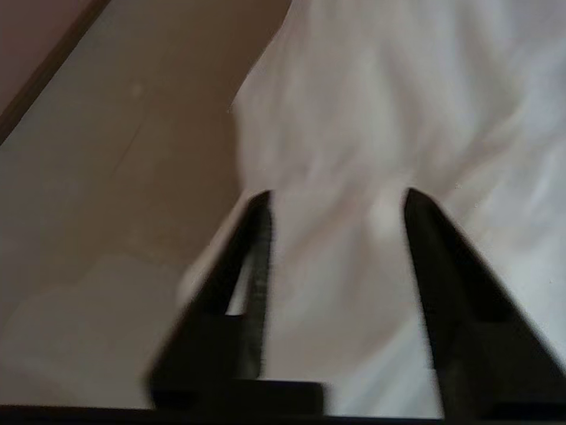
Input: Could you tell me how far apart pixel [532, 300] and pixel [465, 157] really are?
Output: In the real scene, pixel [532, 300] and pixel [465, 157] are separated by 10.5 cm, point to point.
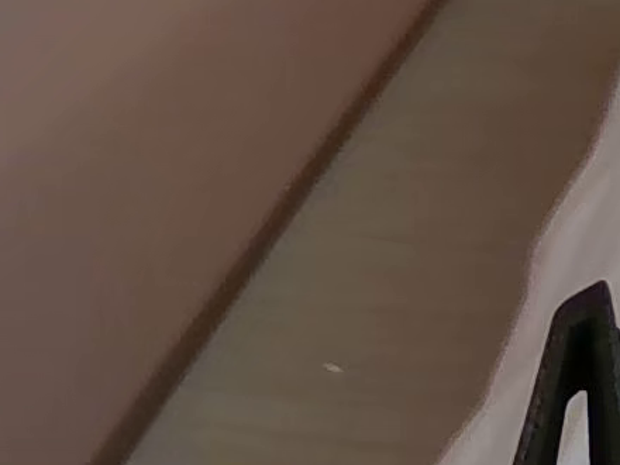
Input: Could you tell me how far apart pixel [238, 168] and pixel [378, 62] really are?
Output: In the real scene, pixel [238, 168] and pixel [378, 62] are separated by 64.3 cm, point to point.
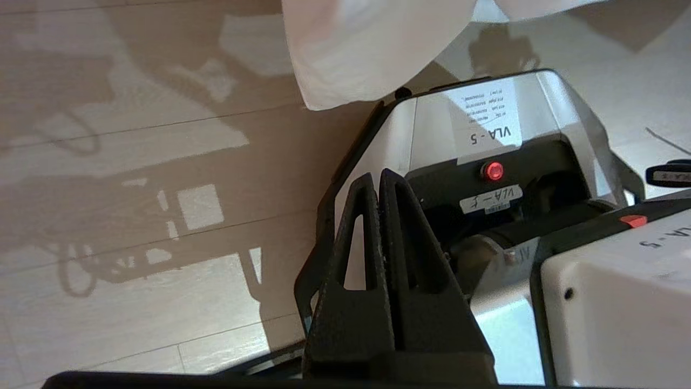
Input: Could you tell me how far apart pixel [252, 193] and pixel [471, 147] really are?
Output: In the real scene, pixel [252, 193] and pixel [471, 147] are separated by 40.5 cm, point to point.
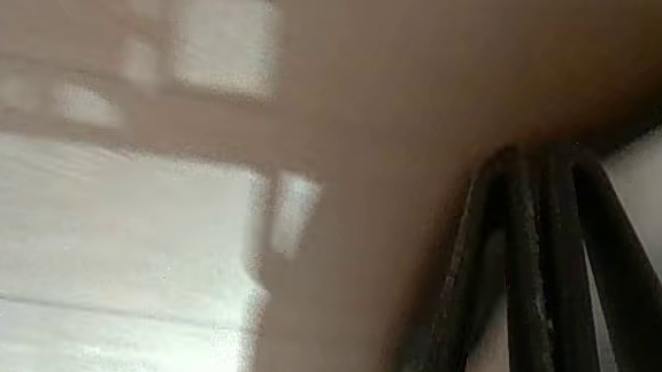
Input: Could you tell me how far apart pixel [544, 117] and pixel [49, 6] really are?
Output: In the real scene, pixel [544, 117] and pixel [49, 6] are separated by 39.8 cm, point to point.
